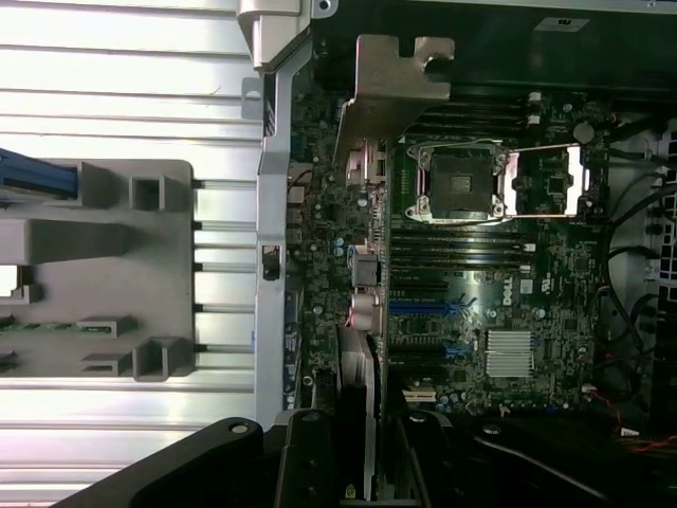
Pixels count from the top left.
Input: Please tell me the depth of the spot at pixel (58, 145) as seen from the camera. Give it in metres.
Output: around 0.392 metres
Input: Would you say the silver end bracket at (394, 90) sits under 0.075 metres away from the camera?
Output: no
